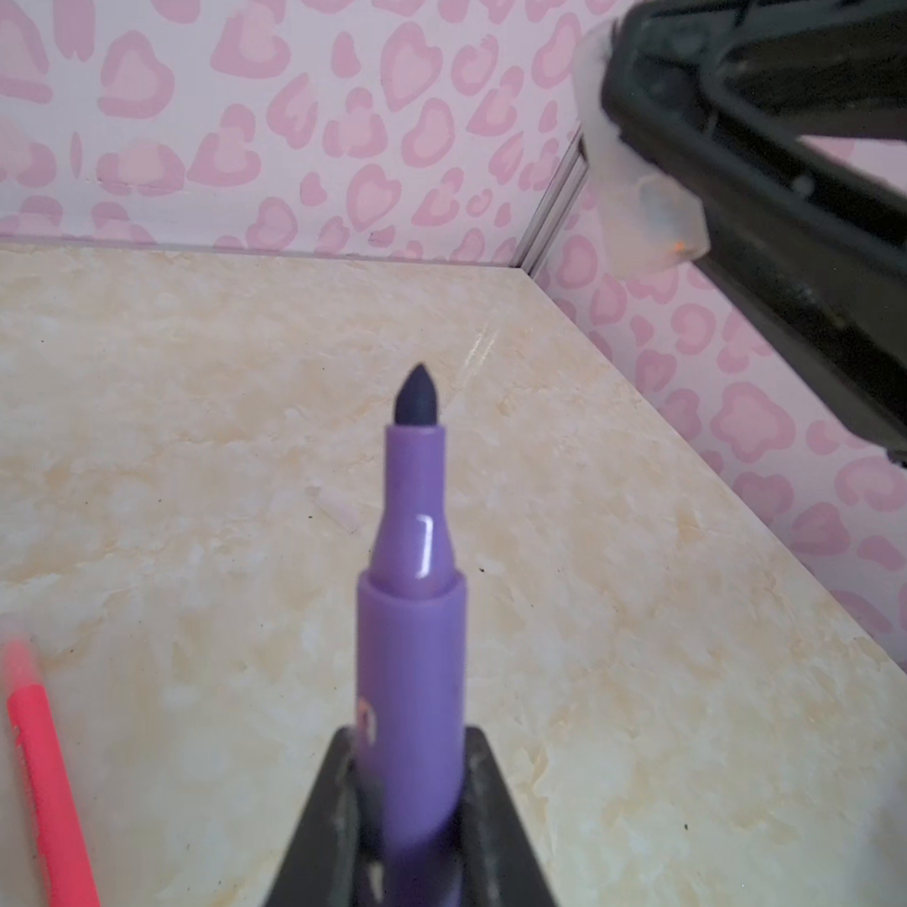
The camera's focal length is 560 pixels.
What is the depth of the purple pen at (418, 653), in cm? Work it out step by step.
True size ≈ 1.4 cm
Edge pixels: (357, 652), (465, 654)
Apparent size = √((465 − 357)² + (654 − 652)²) = 108 px
Depth = focal length × true size / apparent size = 560 × 1.4 / 108 = 7.3 cm
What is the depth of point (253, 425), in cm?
42.9
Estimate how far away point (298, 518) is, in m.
0.388
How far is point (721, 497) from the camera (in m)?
0.610
